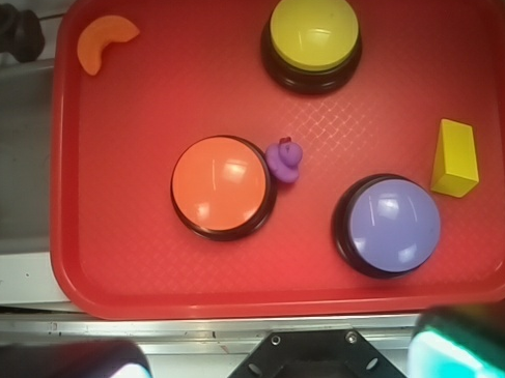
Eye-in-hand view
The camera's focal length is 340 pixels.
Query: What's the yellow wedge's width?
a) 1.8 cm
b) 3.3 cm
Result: b) 3.3 cm
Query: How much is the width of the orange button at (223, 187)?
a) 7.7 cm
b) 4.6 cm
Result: a) 7.7 cm
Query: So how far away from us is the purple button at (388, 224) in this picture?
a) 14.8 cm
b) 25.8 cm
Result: b) 25.8 cm
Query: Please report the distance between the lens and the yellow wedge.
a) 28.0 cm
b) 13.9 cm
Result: a) 28.0 cm
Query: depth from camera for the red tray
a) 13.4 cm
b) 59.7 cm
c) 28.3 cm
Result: c) 28.3 cm
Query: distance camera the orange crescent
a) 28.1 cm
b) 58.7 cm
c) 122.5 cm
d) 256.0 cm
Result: a) 28.1 cm
